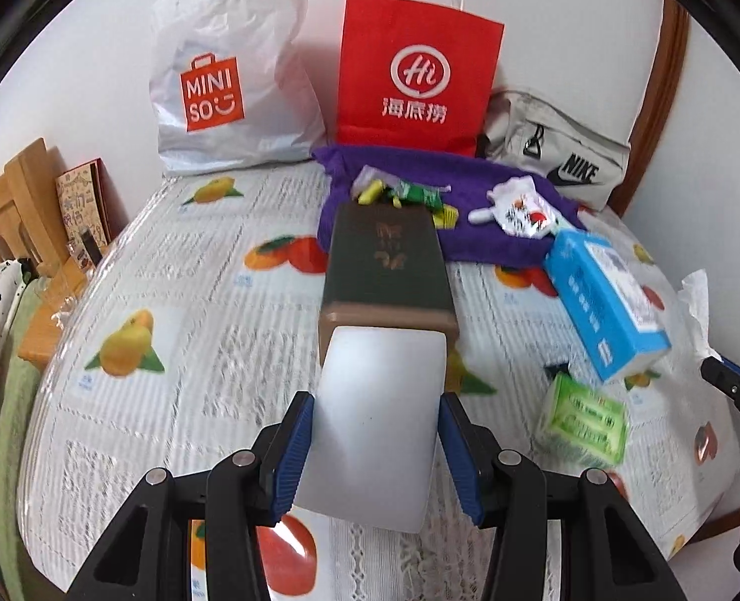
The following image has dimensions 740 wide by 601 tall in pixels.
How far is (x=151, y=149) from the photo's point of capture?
1.523 feet

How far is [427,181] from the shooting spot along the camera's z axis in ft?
1.322

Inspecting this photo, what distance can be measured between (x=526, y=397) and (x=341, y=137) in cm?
43.2

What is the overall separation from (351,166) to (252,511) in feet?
1.279

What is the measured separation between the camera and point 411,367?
0.121 meters

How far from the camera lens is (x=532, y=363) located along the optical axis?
228 mm

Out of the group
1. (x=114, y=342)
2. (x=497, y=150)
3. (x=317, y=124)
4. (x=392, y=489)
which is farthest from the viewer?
(x=497, y=150)

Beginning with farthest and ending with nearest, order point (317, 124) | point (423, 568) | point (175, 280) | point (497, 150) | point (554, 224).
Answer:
point (497, 150) > point (317, 124) > point (554, 224) > point (175, 280) > point (423, 568)

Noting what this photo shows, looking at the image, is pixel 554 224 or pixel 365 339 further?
pixel 554 224

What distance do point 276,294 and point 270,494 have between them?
19.7 centimetres

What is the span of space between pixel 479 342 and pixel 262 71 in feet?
1.235

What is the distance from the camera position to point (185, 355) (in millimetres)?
195

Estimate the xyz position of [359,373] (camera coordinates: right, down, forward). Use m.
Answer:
(-0.004, 0.029, 0.119)

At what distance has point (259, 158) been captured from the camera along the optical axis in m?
0.375

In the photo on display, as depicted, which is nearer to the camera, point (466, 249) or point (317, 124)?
point (466, 249)

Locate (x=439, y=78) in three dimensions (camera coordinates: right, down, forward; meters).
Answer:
(0.098, -0.326, 0.353)

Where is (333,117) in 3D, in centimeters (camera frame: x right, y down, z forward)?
(-6.0, -29.9, 43.2)

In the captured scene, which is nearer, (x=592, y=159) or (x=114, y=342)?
(x=114, y=342)

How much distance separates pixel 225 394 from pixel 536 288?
11.92 inches

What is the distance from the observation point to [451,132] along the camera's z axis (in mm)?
419

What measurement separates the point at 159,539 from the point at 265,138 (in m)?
0.427

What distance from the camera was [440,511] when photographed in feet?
0.480

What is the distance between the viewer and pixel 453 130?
1.361ft
